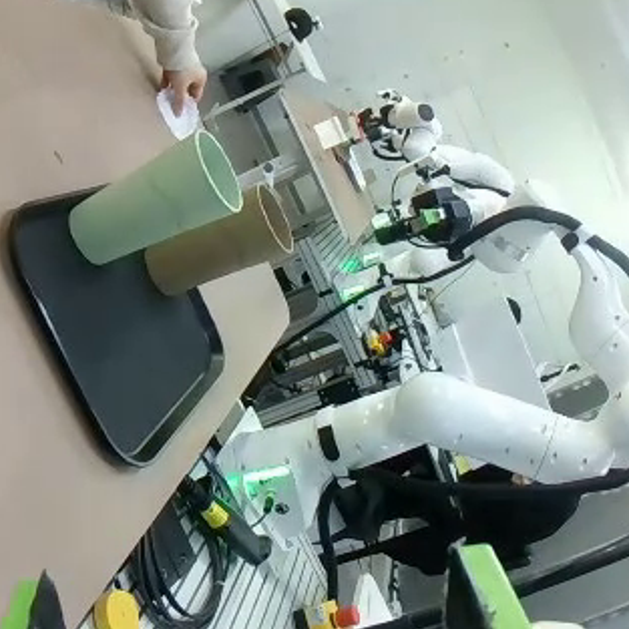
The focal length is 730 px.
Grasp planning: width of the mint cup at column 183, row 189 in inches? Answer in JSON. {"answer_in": 2.7}
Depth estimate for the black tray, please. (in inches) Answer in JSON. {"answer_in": 29.3}
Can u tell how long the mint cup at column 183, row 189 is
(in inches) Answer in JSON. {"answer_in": 6.7}
